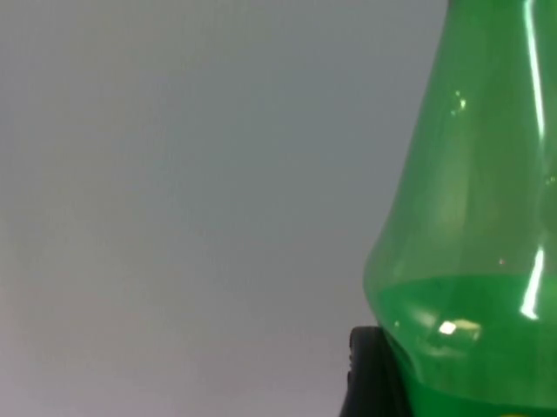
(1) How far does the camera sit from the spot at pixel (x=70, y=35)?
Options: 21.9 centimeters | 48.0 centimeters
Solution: 21.9 centimeters
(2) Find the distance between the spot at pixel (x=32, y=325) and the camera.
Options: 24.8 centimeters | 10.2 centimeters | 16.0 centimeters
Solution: 24.8 centimeters
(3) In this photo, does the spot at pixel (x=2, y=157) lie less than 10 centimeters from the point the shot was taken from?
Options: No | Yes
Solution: No
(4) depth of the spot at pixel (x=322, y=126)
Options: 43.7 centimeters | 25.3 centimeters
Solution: 25.3 centimeters
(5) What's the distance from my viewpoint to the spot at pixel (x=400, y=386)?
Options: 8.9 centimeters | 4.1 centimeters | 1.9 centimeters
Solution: 8.9 centimeters
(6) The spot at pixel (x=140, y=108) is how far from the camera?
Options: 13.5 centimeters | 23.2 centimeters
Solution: 23.2 centimeters
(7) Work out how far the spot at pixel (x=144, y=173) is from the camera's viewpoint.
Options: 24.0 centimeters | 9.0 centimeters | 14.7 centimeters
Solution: 24.0 centimeters
